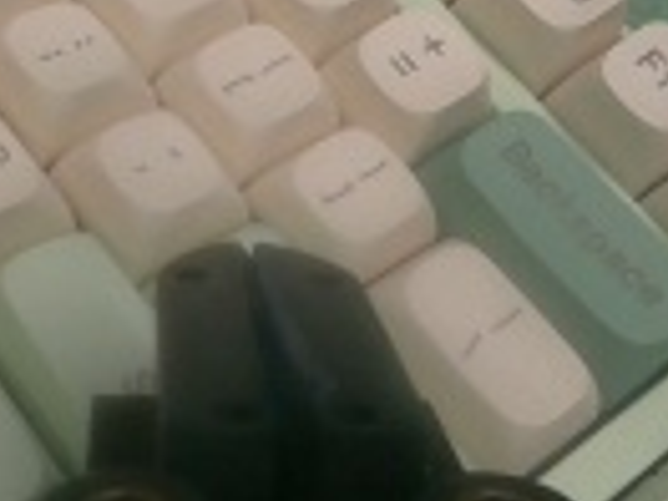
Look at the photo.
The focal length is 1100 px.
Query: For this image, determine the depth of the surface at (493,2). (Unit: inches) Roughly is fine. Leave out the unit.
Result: 6
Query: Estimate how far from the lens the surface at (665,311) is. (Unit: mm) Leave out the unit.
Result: 133
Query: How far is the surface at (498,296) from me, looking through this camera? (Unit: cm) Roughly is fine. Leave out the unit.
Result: 13
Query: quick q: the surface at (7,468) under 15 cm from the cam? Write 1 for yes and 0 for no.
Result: 1
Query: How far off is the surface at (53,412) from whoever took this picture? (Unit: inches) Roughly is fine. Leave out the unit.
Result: 4
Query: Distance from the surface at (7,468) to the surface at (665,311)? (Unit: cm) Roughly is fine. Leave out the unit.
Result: 8
